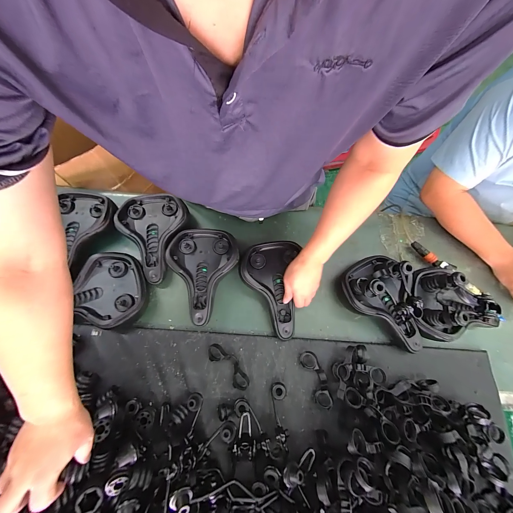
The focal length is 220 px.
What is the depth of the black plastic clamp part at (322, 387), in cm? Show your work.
Opposite edges: (306, 351), (328, 409)
Physical size ≈ 14.8 cm
Size in pixels = sqrt((328 - 306)^2 + (409 - 351)^2) = 62 px
Depth = focal length * physical size / size in pixels = 220 * 14.8 / 62 = 52.5 cm
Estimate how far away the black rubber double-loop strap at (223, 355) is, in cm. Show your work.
Opposite edges: (210, 345), (247, 386)
Physical size ≈ 13.3 cm
Size in pixels = sqrt((247 - 210)^2 + (386 - 345)^2) = 55 px
Depth = focal length * physical size / size in pixels = 220 * 13.3 / 55 = 53.2 cm
